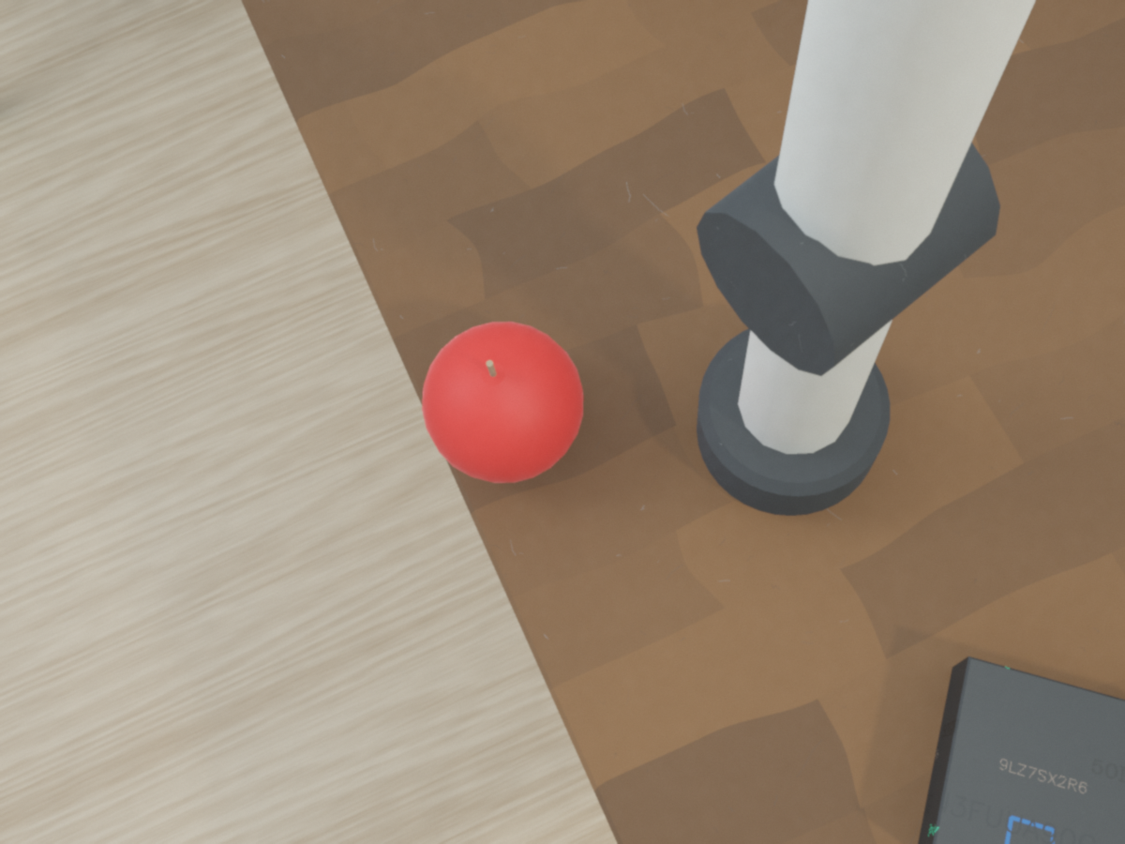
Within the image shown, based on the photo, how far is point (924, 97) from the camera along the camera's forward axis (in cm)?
23.6

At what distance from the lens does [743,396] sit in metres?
0.437

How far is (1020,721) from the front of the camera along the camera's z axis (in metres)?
0.414

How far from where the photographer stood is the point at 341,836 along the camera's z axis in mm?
1082

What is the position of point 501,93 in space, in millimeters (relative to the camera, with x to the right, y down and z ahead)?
(-29, -153, 553)

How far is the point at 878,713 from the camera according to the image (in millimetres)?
444

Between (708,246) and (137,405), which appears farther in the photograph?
(137,405)

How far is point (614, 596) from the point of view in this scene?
0.467m

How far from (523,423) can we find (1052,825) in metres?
0.229

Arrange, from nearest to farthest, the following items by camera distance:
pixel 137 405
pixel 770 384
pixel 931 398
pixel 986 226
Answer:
pixel 986 226, pixel 770 384, pixel 931 398, pixel 137 405

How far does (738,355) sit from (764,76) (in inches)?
6.28

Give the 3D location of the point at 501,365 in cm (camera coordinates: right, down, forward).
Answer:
(-2.3, -2.1, 44.2)

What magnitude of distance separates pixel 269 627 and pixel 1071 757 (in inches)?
34.67

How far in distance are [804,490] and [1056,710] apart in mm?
114

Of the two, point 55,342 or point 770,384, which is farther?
point 55,342

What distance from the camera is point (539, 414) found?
1.447 feet

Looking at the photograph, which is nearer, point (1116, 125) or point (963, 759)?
point (963, 759)

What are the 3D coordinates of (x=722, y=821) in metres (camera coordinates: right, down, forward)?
(0.059, 0.146, 0.436)

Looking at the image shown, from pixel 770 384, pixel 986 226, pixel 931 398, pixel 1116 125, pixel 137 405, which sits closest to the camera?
pixel 986 226

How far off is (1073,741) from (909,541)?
94 mm

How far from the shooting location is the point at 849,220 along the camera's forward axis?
284 millimetres

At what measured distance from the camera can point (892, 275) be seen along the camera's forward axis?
0.307 m

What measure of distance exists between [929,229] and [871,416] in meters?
0.154
